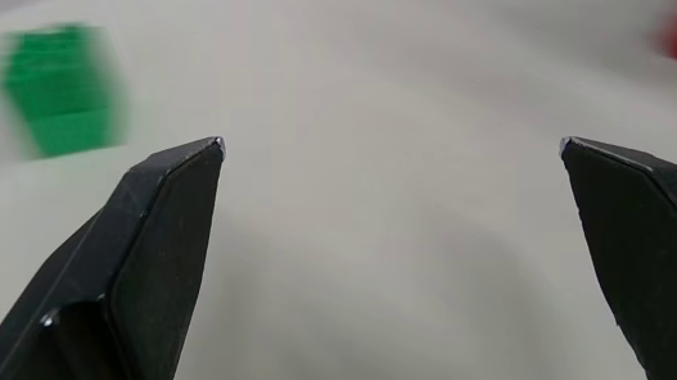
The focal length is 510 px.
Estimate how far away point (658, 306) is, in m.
0.072
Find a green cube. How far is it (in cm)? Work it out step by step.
Position in the image: (59, 90)
Edges: (43, 28), (68, 153)
Size in pixels = sqrt((68 - 43)^2 + (153 - 28)^2) = 127 px
True size: about 4.8 cm
Depth = focal length * true size / size in pixels = 510 * 4.8 / 127 = 19.3 cm
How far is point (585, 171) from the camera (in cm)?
9.6
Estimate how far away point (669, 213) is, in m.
0.070
